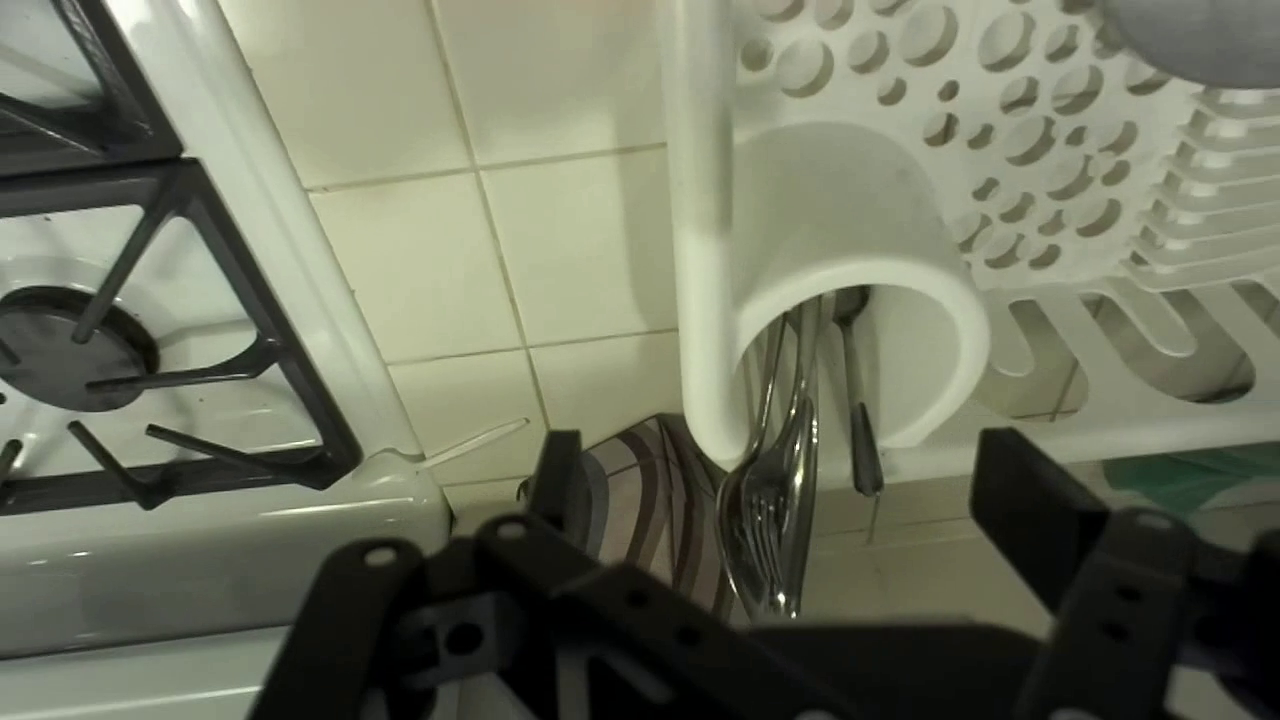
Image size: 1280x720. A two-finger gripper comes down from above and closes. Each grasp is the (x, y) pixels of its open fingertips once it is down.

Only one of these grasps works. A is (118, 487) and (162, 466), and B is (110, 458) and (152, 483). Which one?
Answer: A

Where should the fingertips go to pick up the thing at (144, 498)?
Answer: [[89, 471], [139, 444]]

